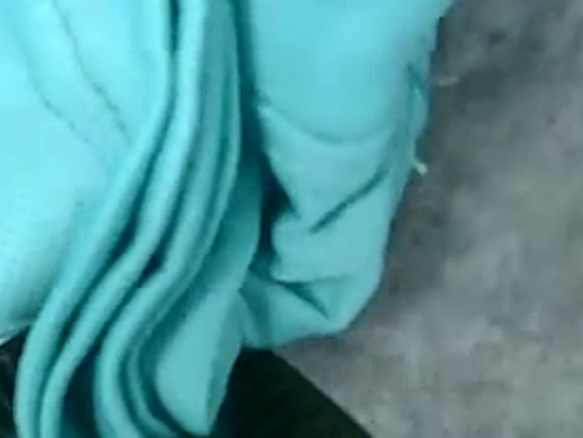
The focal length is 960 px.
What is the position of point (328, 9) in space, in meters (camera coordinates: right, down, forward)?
(0.003, -0.020, 0.090)

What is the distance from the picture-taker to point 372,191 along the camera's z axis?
10.3 centimetres

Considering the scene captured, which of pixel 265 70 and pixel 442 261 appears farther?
pixel 442 261

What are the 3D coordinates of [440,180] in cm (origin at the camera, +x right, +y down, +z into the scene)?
(1.8, -0.5, 11.7)

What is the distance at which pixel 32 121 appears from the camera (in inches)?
4.27

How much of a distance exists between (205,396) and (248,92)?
35mm

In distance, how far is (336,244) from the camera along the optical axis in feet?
0.345

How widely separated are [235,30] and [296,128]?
0.012 m

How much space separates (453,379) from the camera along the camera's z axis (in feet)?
0.412

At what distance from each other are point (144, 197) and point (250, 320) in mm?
24

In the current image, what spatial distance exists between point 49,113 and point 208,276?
0.086ft

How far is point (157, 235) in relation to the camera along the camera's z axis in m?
0.098

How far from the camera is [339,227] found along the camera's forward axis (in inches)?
4.10

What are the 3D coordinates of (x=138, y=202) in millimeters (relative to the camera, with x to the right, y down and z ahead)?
(-16, -2, 98)

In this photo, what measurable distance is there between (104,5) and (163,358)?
1.55 inches

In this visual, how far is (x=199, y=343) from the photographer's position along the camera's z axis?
106 mm

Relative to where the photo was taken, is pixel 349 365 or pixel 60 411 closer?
pixel 60 411

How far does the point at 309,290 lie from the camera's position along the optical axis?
0.363 feet

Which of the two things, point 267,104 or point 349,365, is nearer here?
point 267,104

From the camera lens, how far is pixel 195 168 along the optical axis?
96 millimetres

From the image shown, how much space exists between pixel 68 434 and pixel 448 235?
51 millimetres
